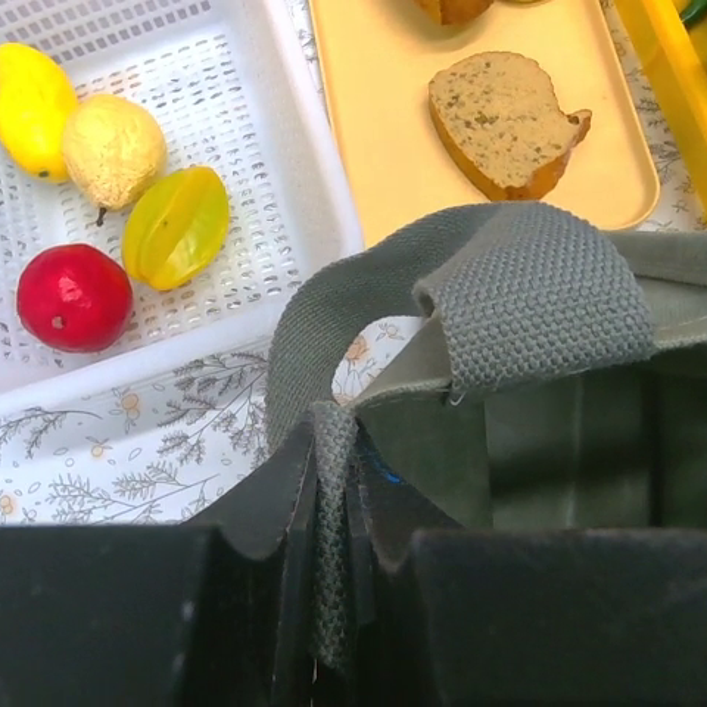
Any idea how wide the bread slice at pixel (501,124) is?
4.7 inches.
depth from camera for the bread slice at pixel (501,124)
16.4 inches.
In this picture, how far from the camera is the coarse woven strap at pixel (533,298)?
4.0 inches.
